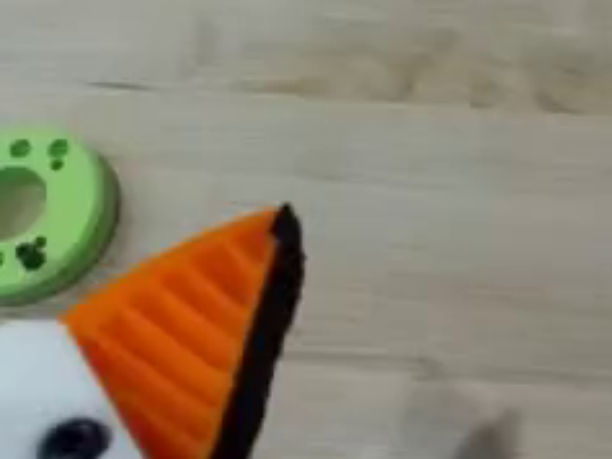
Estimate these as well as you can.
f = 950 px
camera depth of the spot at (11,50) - 53 centimeters.
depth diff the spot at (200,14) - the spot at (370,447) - 11 centimeters.
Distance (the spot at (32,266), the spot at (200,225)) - 8 centimeters.
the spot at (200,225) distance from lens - 47 centimeters.
